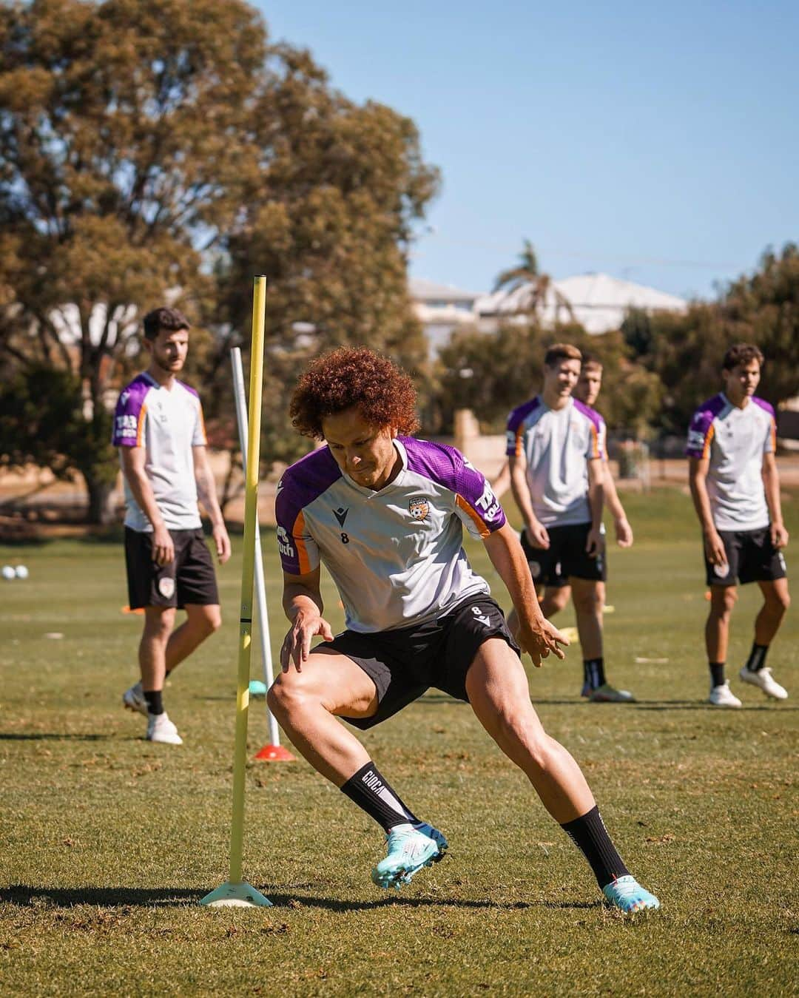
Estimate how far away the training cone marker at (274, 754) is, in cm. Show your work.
Edge pixels: (253, 758), (295, 758)
Actual span across the line of sight ≈ 25.9 cm
Apparent span = 295 − 253 = 42 px
Focal length ≈ 1320 px
Distance = focal length × actual span ÷ apparent span = 1320 × 25.9 ÷ 42 = 814.0 cm
